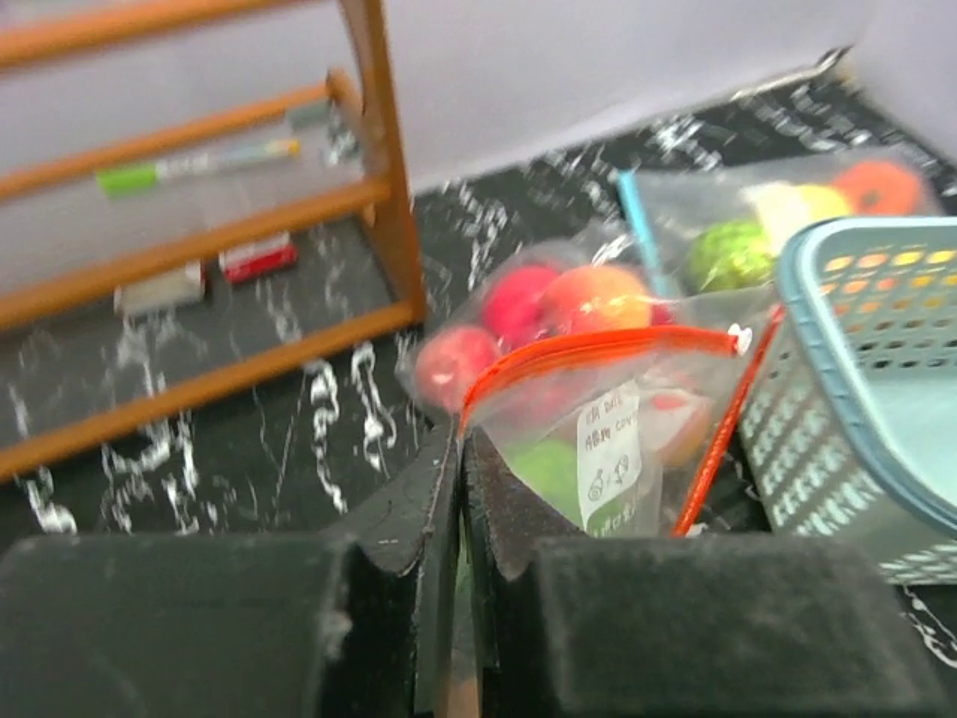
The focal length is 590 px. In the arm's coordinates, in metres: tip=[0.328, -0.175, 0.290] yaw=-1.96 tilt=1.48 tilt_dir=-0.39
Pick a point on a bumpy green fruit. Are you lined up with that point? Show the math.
Bumpy green fruit: at (733, 258)
Where the gripper would land if it went straight down: (469, 638)
Offset right in the image ≈ 0.211 m
Offset up in the image ≈ 0.266 m
Image right, in the arm's axes = (cos(yaw), sin(yaw)) = (cos(-1.96), sin(-1.96)) = (-0.379, -0.925)
Image up, in the arm's axes = (-sin(yaw), cos(yaw)) = (0.925, -0.379)
Move = offset right · image right + offset up · image up = 0.211 · (-0.379, -0.925) + 0.266 · (0.925, -0.379) = (0.166, -0.296) m
Target = tip + move = (0.328, -0.175) + (0.166, -0.296) = (0.494, -0.471) m
Length of the move = √(0.166² + (-0.296)²) = 0.339 m
Lined up (within 0.02 m)? 0.339 ≥ 0.02, so no
